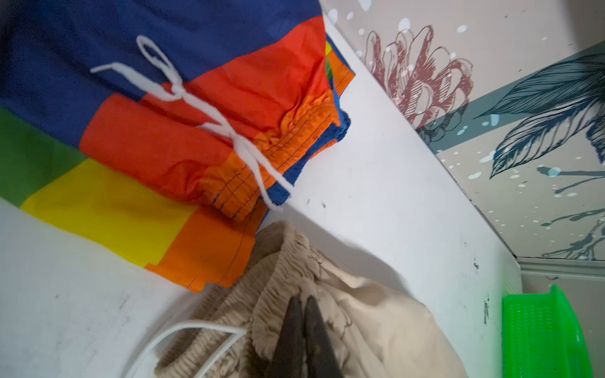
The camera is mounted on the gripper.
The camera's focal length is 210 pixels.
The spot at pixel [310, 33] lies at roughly 203 mm from the camera.
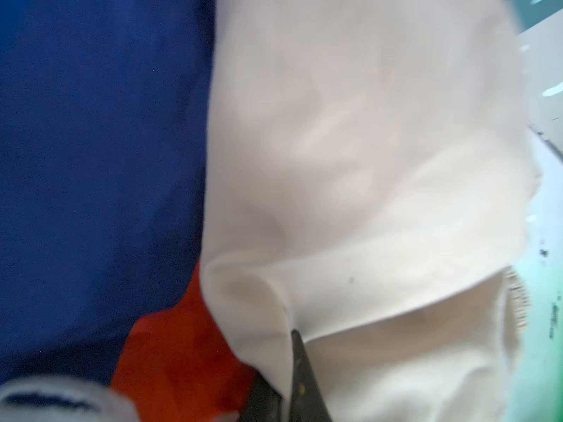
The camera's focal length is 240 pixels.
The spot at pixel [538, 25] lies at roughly 241 mm from the camera.
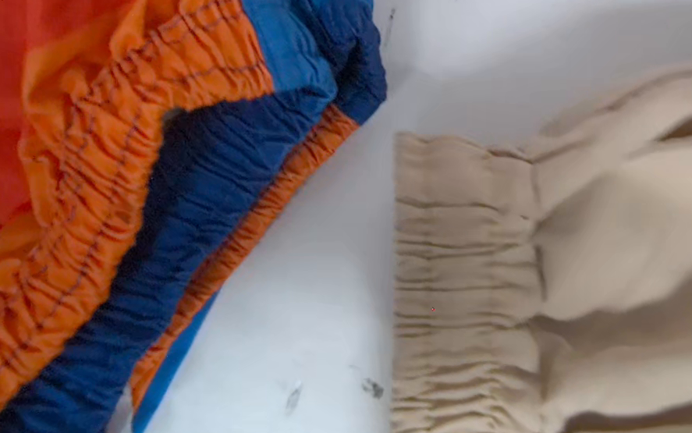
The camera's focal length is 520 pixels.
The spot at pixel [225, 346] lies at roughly 172 mm from the camera.
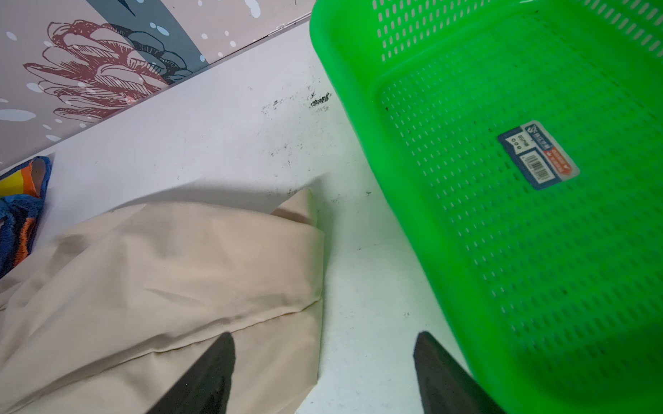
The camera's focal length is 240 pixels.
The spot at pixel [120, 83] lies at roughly 413 mm from the camera.
